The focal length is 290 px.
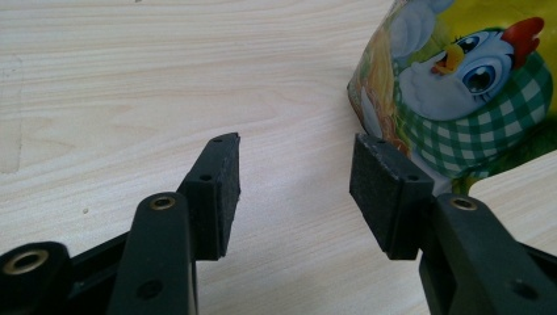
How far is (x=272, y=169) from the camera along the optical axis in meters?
0.159

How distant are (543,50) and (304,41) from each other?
0.578ft

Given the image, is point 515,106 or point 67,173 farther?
point 67,173

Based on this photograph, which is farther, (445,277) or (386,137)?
(386,137)

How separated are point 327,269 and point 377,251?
29 millimetres

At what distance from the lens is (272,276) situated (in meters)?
0.127

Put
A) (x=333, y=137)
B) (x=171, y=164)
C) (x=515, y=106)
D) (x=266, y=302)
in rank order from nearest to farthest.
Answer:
(x=515, y=106) < (x=266, y=302) < (x=171, y=164) < (x=333, y=137)

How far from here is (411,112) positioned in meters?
0.128

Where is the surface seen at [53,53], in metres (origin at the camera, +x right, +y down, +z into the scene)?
(-0.143, -0.067, 0.180)

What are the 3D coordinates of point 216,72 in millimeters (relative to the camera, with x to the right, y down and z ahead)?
(-43, -59, 196)

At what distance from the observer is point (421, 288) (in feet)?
0.446

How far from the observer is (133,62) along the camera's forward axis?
0.188 m

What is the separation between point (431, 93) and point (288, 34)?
0.154 meters

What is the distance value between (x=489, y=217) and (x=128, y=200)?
14.0cm

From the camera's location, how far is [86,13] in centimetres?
20.8

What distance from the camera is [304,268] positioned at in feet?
0.433

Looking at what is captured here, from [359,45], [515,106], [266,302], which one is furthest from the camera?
[359,45]

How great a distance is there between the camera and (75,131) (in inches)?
5.94

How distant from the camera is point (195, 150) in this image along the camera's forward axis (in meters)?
0.158

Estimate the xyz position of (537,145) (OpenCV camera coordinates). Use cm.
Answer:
(8.1, -0.4, 8.8)

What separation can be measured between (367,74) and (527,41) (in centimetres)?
8.7

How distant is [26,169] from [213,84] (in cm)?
10.9

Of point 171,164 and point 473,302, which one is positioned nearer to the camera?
point 473,302
